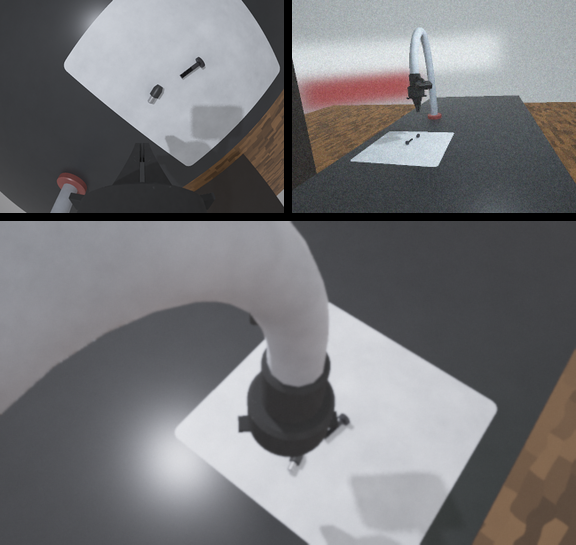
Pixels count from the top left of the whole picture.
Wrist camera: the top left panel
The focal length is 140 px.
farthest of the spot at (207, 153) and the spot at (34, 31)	The spot at (207, 153).
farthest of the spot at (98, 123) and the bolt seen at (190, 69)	The spot at (98, 123).
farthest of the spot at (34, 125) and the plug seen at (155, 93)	The spot at (34, 125).
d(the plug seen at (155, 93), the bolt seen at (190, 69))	7.1 cm.
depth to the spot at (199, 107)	25.6 cm.
